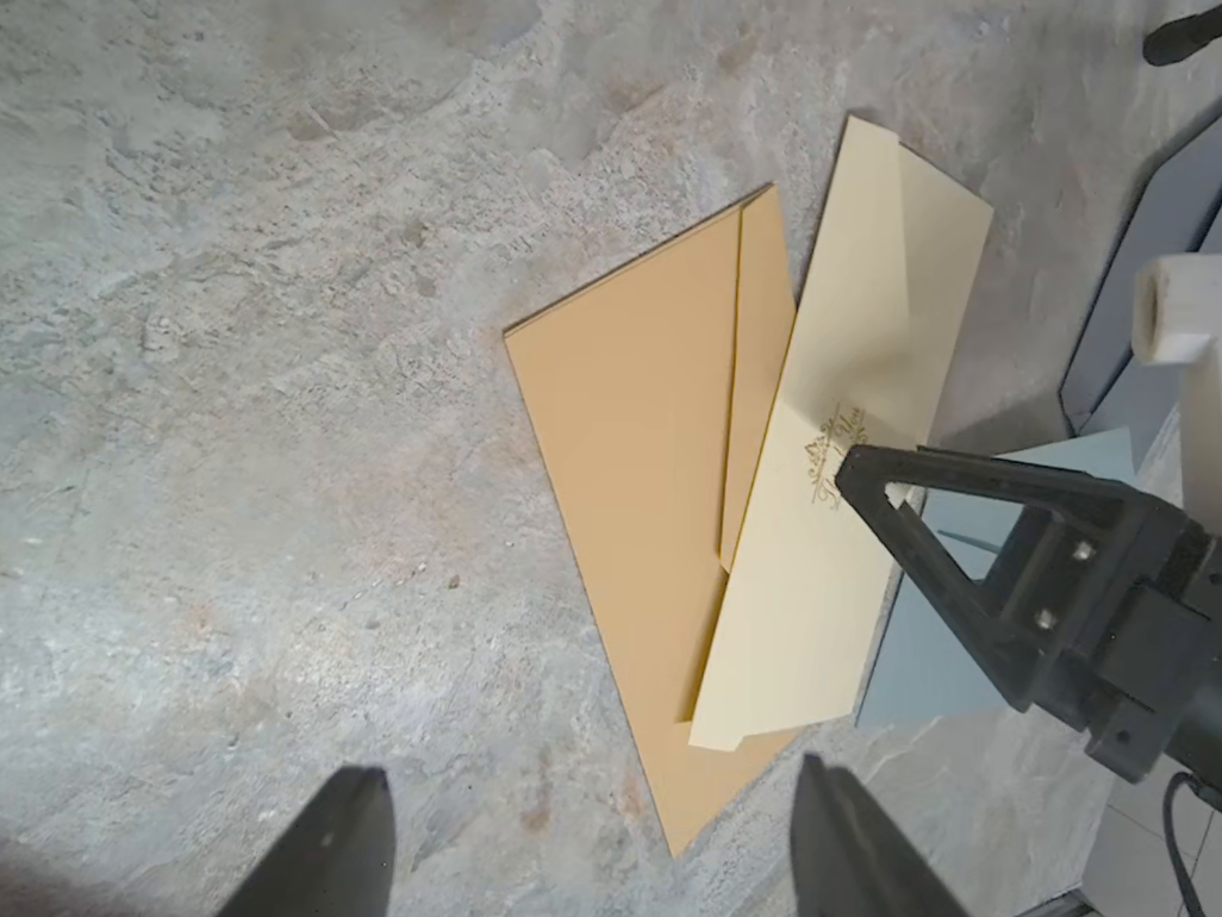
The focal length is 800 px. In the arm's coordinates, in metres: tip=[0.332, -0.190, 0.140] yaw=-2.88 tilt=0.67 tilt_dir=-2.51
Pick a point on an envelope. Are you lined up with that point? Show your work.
Envelope: pixel (903, 224)
Spot straight below the gripper: (289, 460)
Offset right in the picture ≈ 0.235 m
Offset up in the picture ≈ 0.038 m
Picture right, in the arm's axes = (cos(yaw), sin(yaw)) = (cos(-2.88), sin(-2.88)) = (-0.966, -0.259)
Picture up, in the arm's axes = (-sin(yaw), cos(yaw)) = (0.259, -0.966)
Move = offset right · picture right + offset up · picture up = 0.235 · (-0.966, -0.259) + 0.038 · (0.259, -0.966) = (-0.217, -0.098) m
Target = tip + move = (0.332, -0.190) + (-0.217, -0.098) = (0.115, -0.288) m
Length of the move = √((-0.217)² + (-0.098)²) = 0.238 m
Lined up (within 0.02 m)? 0.238 ≥ 0.02, so no
